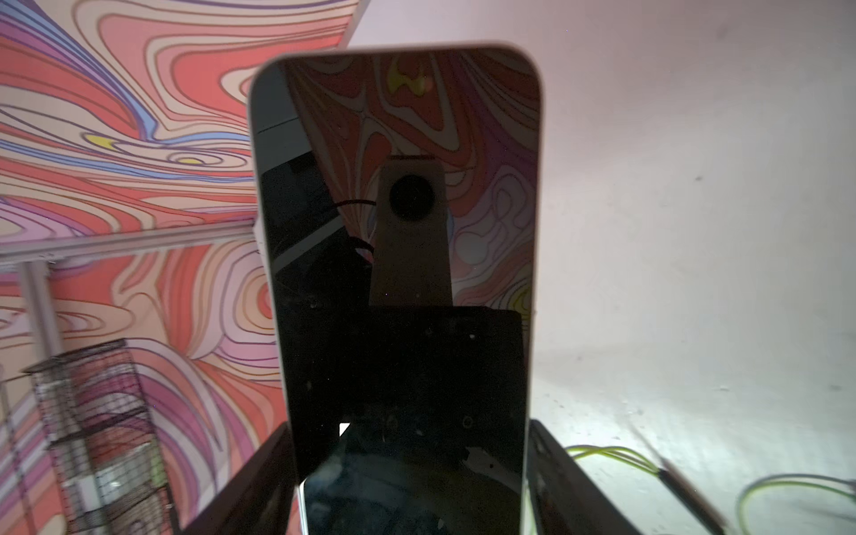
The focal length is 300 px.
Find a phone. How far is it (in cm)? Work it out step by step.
Position in the image: (397, 140)
Opposite edges: (271, 291), (532, 289)
Size in pixels = √((532 - 271)² + (291 - 289)²) = 261 px
Physical size ≈ 7.7 cm
Depth = focal length · physical size / size in pixels = 300 · 7.7 / 261 = 8.9 cm
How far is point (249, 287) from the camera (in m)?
0.774
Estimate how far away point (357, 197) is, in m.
0.085
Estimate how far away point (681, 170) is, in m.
0.160
